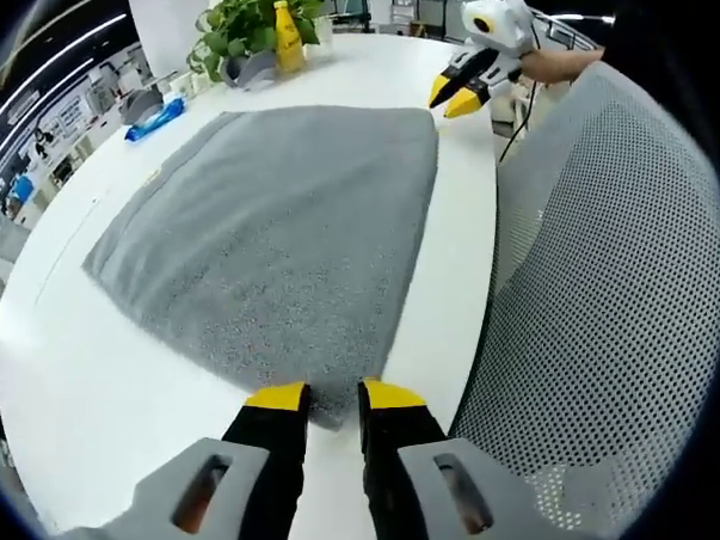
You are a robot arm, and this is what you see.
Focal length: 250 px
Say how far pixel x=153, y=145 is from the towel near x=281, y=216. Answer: ~41.9 centimetres
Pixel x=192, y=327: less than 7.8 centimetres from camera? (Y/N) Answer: N
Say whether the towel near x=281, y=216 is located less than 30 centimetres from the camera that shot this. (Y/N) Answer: Y
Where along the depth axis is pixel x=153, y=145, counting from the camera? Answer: ~32.7 centimetres
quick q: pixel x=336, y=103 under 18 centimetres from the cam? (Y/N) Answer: N
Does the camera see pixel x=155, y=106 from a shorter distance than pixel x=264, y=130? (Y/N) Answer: N
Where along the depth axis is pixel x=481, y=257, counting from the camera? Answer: ~17.7 centimetres
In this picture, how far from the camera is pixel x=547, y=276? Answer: ~13.3 centimetres
